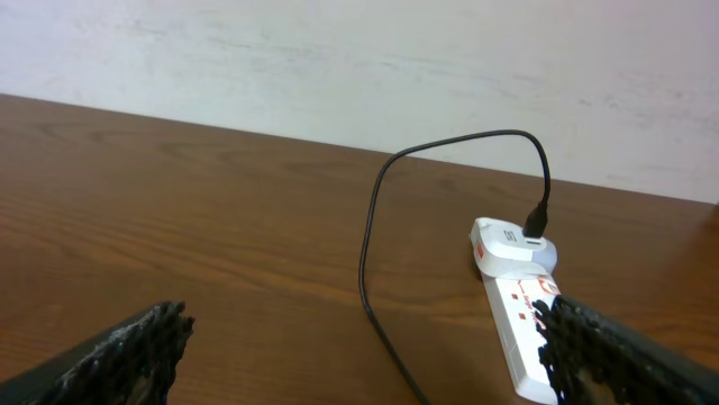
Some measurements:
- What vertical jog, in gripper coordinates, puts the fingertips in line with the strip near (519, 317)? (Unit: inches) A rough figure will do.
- Down: 5in
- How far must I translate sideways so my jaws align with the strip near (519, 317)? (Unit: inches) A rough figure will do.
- Right: 5in
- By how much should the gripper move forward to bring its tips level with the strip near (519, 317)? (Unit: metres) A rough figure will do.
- Around 0.16m
